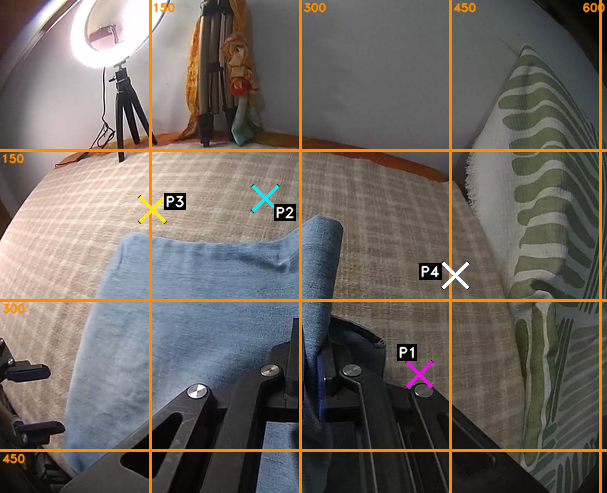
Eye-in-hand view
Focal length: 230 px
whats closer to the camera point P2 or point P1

point P1

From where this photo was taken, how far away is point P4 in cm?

26.9

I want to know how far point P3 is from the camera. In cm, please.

27.4

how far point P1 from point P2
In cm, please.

28.4

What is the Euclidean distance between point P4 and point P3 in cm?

42.9

